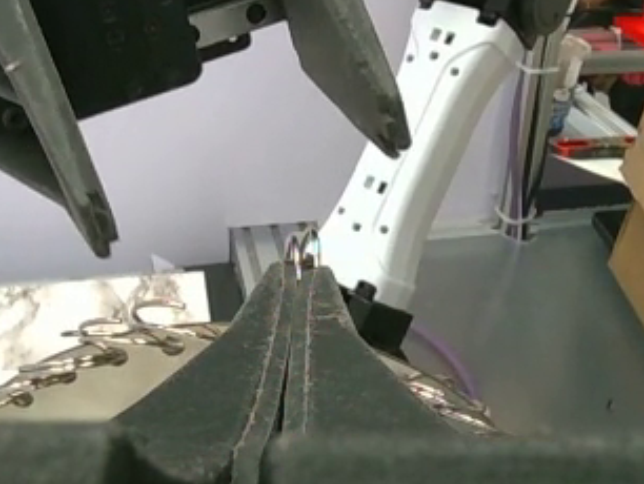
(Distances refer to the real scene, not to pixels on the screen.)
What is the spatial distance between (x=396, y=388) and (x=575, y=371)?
64.5 cm

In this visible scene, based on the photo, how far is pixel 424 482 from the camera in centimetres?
3.3

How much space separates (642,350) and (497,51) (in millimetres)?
346

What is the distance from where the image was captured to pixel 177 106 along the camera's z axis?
0.76m

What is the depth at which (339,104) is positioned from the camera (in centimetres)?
18.7

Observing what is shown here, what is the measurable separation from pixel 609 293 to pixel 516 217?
133 millimetres

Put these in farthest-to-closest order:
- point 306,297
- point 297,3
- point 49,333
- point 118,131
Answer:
point 118,131 > point 49,333 > point 297,3 > point 306,297

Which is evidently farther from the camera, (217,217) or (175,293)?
(217,217)

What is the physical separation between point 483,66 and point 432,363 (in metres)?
0.28

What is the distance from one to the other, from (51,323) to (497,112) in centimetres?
47.2

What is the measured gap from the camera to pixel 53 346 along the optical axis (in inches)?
27.61

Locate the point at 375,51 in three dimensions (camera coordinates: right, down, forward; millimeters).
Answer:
(11, -39, 164)

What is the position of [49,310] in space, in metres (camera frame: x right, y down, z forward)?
(-0.242, 0.060, 0.743)

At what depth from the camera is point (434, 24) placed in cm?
51.7

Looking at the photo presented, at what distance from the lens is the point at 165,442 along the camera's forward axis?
2.92 inches

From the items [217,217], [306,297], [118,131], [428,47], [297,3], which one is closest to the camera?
[306,297]

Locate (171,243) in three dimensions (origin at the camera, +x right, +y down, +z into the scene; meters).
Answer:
(-0.153, 0.000, 0.843)

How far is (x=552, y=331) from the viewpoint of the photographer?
73.9 cm

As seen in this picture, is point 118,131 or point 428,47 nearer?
point 428,47

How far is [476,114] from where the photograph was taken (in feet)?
1.71

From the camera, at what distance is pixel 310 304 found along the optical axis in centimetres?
12.2

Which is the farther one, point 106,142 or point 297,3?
point 106,142
